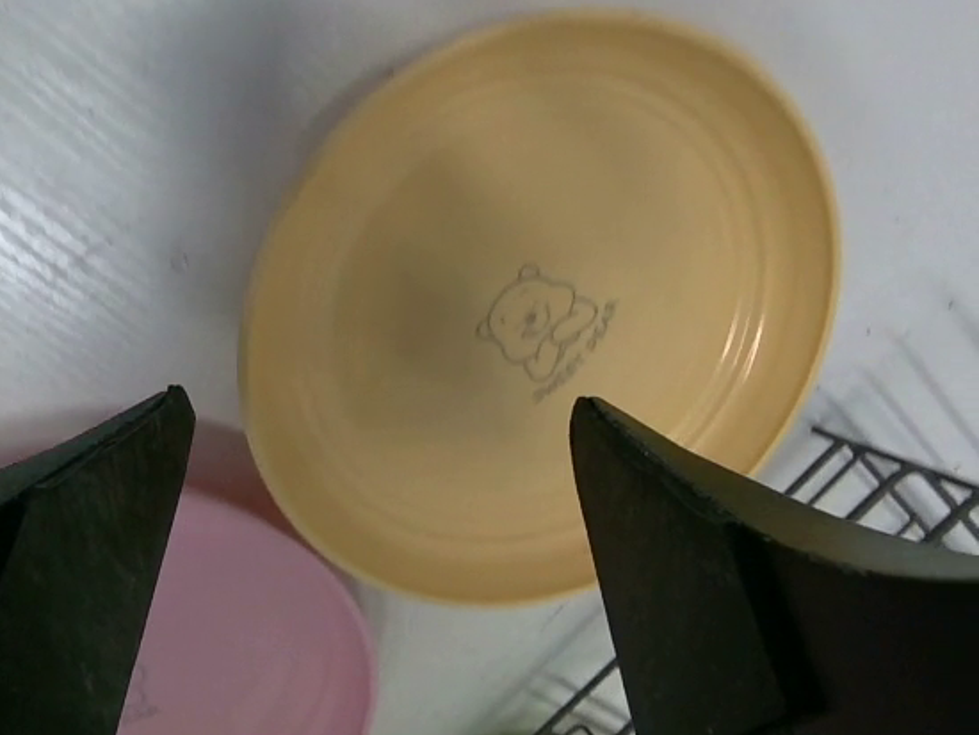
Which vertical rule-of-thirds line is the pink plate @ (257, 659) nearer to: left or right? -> Left.
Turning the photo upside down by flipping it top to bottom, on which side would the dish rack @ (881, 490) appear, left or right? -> Right.
